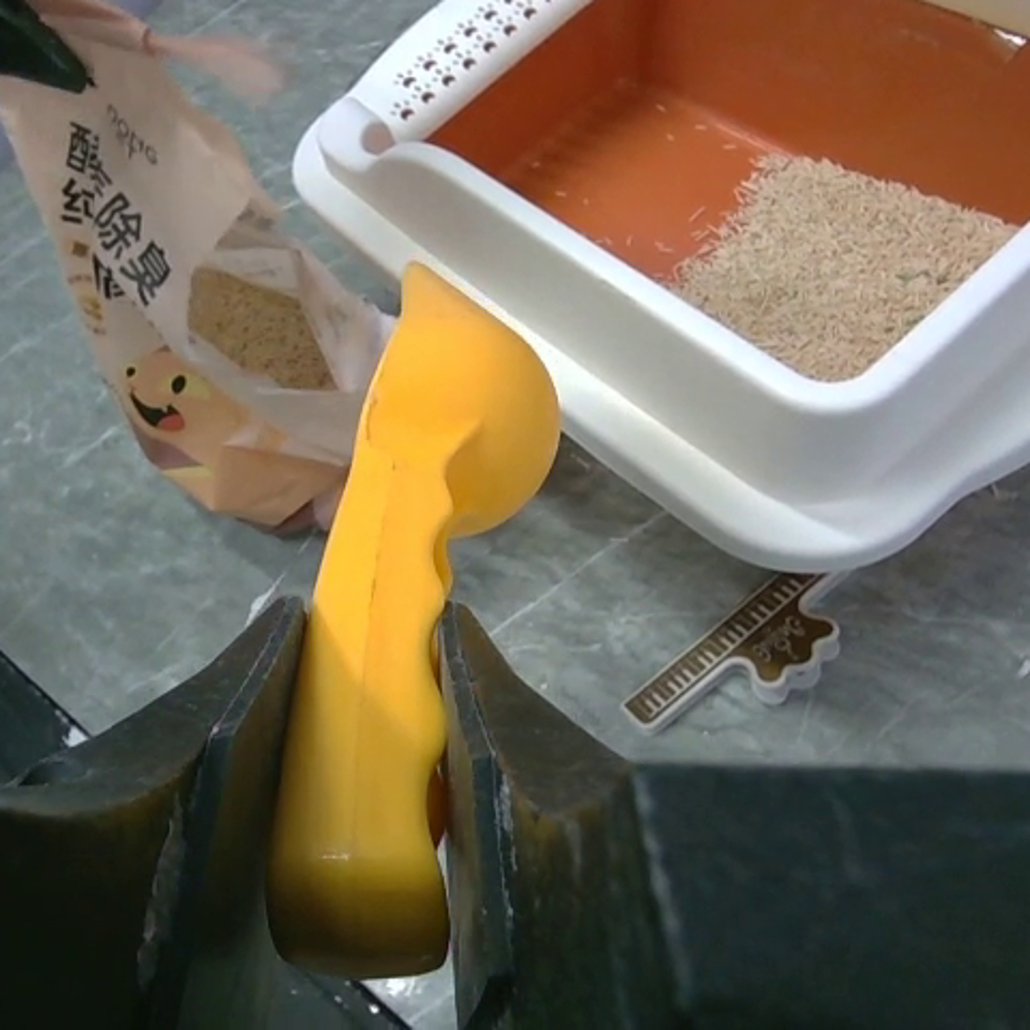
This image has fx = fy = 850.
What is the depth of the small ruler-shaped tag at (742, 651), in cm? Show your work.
Actual size: about 4.3 cm
Edges: (720, 625), (782, 699)
Size in the image = sqrt((782 - 720)^2 + (699 - 625)^2) = 97 px
Distance = focal length * actual size / size in the image = 850 * 4.3 / 97 = 37.7 cm
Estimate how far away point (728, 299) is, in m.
0.47
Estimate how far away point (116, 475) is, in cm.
56.3
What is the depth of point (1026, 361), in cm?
29.6
